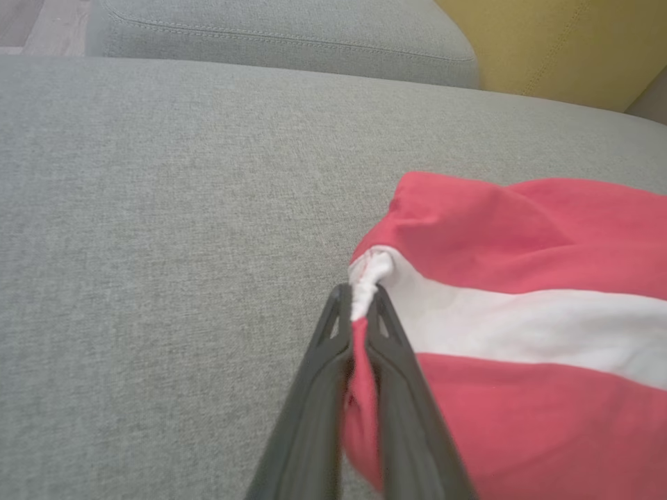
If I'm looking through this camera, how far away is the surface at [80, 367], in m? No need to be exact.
The surface at [80, 367] has a depth from the camera of 0.12 meters.

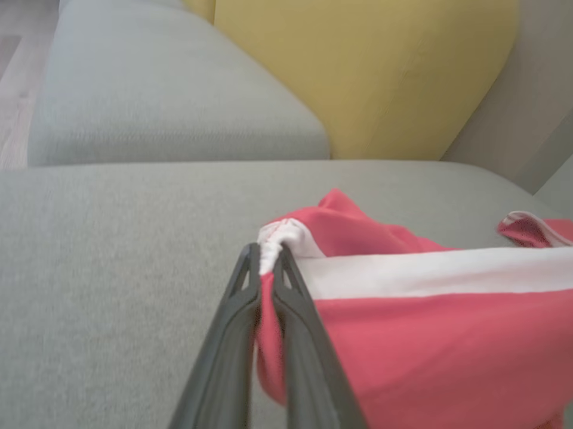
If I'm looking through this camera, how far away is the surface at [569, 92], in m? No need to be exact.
The surface at [569, 92] has a depth from the camera of 0.60 meters.

